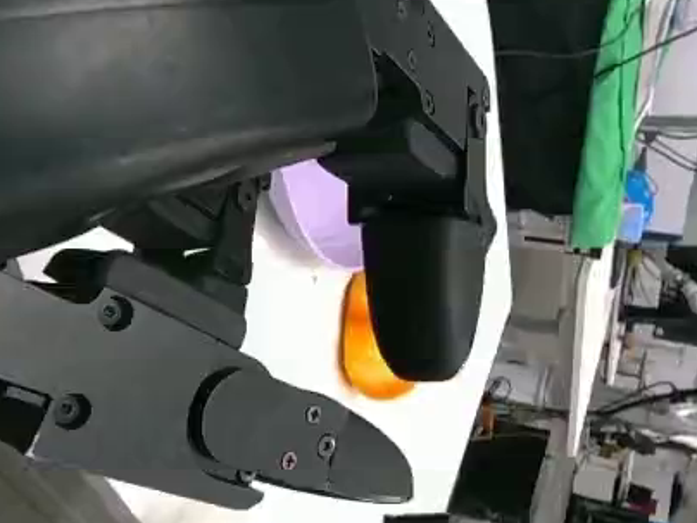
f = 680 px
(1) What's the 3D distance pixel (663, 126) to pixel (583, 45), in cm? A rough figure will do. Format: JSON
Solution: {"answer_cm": 70}
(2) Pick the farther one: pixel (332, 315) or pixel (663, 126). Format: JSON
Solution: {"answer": "pixel (663, 126)"}
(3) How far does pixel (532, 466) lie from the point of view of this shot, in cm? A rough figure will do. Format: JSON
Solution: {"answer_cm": 231}
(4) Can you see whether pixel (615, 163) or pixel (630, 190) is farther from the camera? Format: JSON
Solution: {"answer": "pixel (630, 190)"}
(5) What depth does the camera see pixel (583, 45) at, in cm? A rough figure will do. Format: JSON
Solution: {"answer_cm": 86}
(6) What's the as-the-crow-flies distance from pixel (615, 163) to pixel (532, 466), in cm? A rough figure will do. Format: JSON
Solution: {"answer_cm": 162}
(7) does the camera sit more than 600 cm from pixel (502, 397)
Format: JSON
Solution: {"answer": false}
